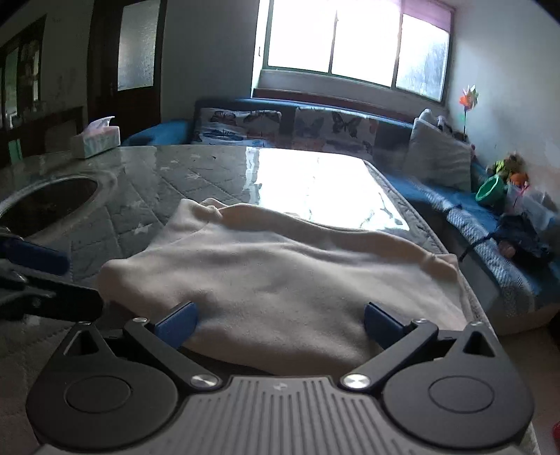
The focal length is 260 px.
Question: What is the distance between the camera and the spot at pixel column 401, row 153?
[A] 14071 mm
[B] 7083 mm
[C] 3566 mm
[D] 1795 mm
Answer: D

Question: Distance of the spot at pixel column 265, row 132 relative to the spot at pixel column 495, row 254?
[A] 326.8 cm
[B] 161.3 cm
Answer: B

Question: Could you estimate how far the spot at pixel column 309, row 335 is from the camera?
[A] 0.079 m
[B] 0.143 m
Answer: B

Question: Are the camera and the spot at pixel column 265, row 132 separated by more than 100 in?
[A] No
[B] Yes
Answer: A

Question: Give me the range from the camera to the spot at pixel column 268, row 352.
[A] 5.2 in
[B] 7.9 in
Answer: A

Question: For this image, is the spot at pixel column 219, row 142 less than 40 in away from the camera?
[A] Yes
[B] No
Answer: B

